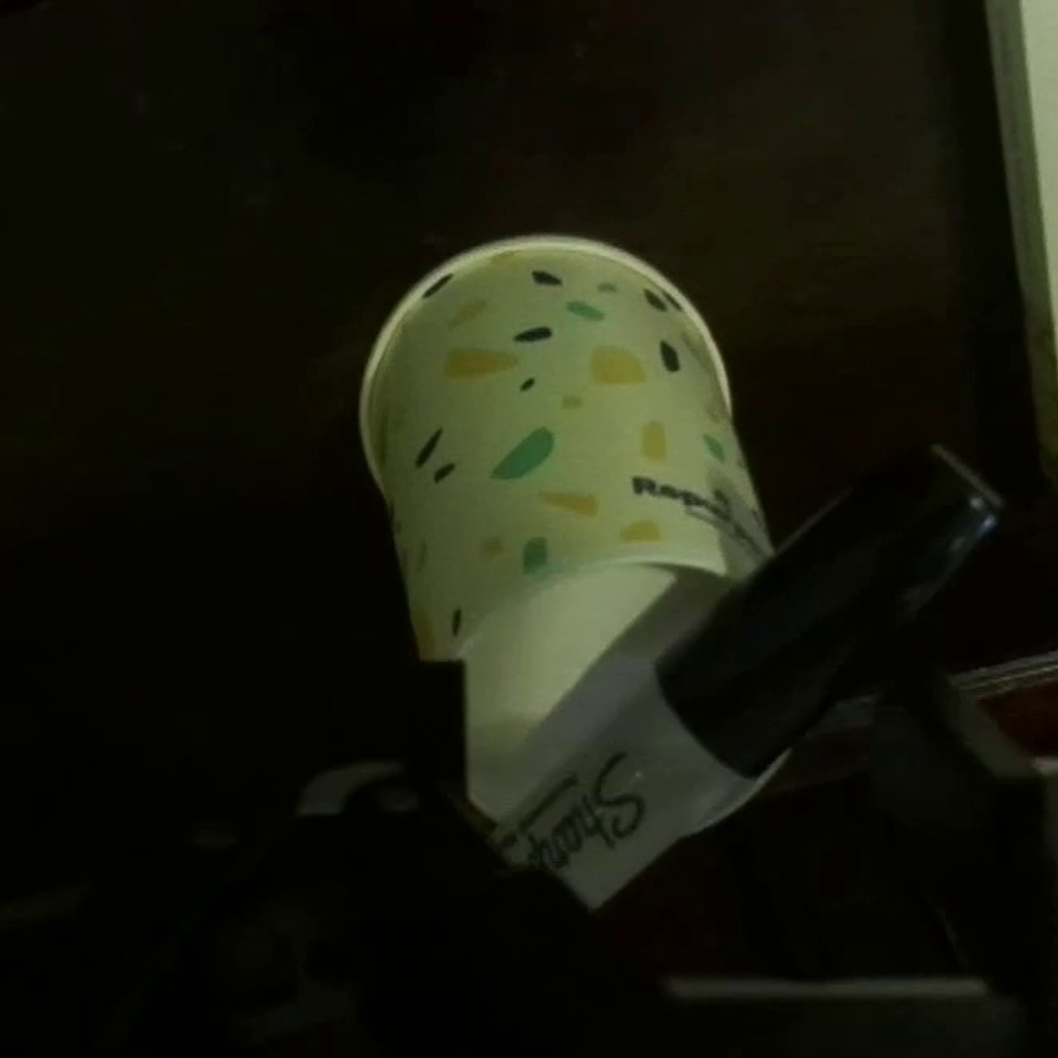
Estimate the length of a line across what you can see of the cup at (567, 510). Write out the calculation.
Physical size ≈ 6.5 cm
Edge pixels: (398, 557), (743, 462)
Size in the image = sqrt((743 - 398)^2 + (557 - 462)^2) = 358 px
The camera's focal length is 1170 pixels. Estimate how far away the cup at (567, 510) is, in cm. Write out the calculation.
Depth = focal length * physical size / size in the image = 1170 * 6.5 / 358 = 21.2 cm
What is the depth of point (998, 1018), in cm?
9.2
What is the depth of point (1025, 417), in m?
0.28
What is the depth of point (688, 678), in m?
0.18
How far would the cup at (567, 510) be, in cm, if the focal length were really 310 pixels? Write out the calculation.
Depth = focal length * physical size / size in the image = 310 * 6.5 / 358 = 5.6 cm
